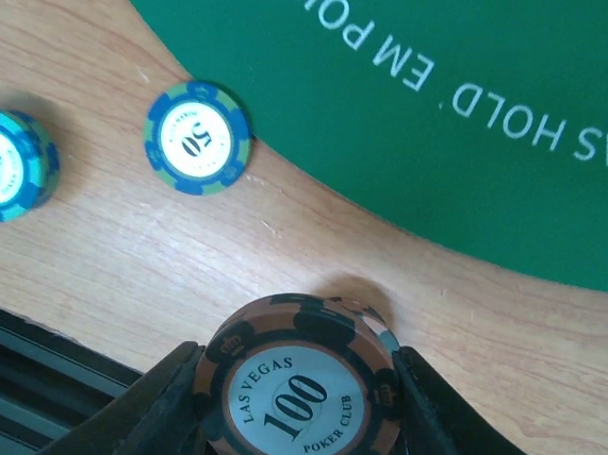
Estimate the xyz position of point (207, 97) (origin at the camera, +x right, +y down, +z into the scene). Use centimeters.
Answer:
(-3.3, -4.5, 14.3)

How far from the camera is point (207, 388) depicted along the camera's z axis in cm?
8.3

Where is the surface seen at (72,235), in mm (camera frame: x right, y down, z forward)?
(-92, 3, 164)

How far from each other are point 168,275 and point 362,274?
0.076m

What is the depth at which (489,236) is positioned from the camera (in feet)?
0.485

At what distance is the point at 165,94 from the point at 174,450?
0.114 metres

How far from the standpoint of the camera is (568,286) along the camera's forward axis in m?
0.151

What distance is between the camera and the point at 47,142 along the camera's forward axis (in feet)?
0.495

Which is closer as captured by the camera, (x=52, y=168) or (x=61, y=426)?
(x=52, y=168)

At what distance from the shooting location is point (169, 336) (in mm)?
169

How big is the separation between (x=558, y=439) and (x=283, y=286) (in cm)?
12.3

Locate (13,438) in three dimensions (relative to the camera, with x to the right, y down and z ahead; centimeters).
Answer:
(-13.2, 9.6, 18.6)

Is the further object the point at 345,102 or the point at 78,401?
the point at 78,401

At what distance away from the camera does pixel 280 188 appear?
153 millimetres

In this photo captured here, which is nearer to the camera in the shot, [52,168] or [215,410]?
[215,410]

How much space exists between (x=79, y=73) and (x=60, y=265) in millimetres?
76

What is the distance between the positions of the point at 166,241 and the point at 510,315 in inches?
5.22

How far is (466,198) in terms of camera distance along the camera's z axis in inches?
5.74

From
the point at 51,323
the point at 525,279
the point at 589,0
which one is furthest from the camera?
the point at 51,323

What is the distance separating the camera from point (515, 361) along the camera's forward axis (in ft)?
0.521

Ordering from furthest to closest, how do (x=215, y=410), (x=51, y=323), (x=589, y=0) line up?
(x=51, y=323) → (x=589, y=0) → (x=215, y=410)

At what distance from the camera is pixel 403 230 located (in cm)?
15.2
